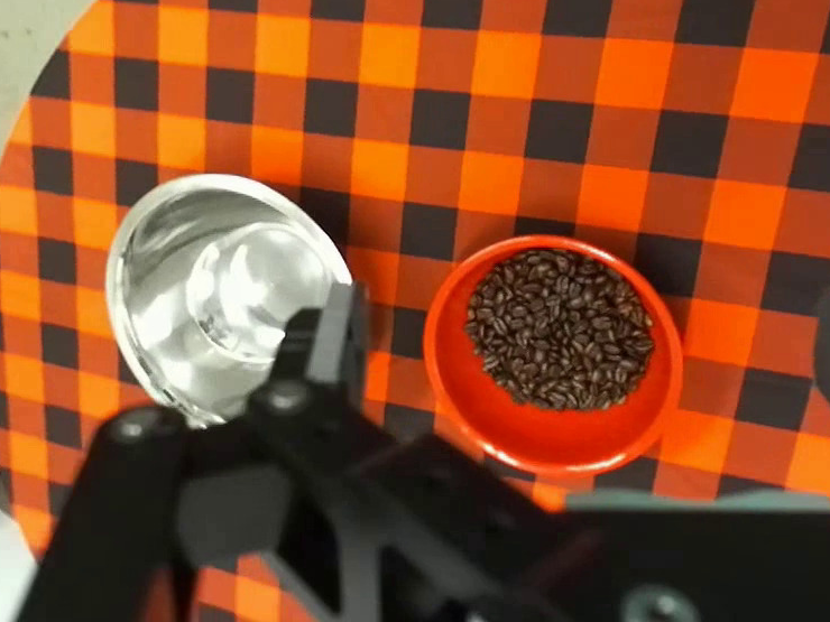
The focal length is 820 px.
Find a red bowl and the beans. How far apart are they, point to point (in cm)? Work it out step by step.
Red bowl: pixel (550, 437), depth ≈ 57.2 cm
Beans: pixel (560, 331), depth ≈ 56.1 cm
Difference across the image ≈ 7.6 cm
Depth difference = 57.2 - 56.1 = 1.1 cm
Total distance = √(difference across the image² + depth difference²) = √(7.6² + 1.1²) = 7.7 cm
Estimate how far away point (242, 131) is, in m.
0.632
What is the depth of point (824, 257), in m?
0.513
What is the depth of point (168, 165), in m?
0.662
